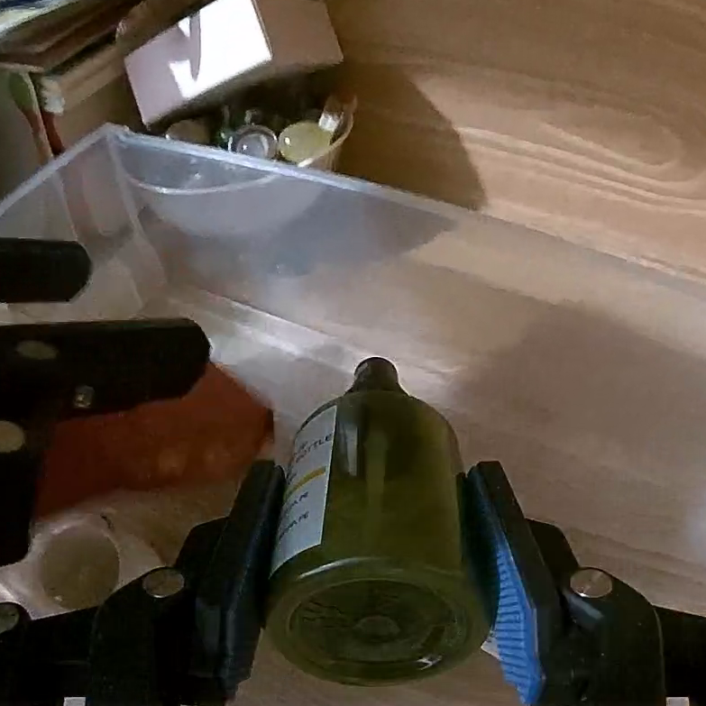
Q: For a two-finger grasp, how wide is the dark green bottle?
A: ~1.3 inches.
